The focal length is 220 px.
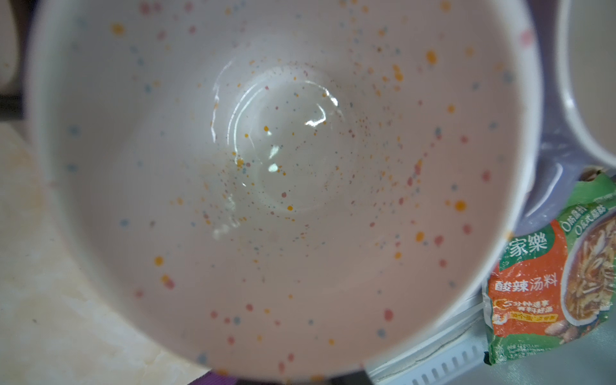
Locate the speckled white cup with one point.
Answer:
(266,167)

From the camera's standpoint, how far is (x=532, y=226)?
0.081m

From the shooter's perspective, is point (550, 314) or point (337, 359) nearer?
point (337, 359)

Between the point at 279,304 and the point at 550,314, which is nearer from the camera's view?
the point at 279,304

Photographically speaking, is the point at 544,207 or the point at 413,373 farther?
the point at 413,373

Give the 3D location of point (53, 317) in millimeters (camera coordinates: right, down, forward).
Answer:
(-172, 83, 148)

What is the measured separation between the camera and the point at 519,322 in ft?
0.601

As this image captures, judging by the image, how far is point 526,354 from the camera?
19.0cm

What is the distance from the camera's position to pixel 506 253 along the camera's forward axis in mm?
163

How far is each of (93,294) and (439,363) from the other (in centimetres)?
29.7

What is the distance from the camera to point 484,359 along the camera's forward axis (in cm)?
19.2

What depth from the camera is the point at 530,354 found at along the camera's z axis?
7.47 inches

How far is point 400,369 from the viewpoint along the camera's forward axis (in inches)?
8.07

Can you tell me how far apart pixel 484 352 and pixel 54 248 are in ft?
1.119

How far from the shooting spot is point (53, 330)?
150mm

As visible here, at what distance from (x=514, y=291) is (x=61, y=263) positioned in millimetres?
327

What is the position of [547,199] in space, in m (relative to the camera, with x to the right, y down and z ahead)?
(0.084, 0.003, 0.074)

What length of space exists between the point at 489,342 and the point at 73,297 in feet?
1.069
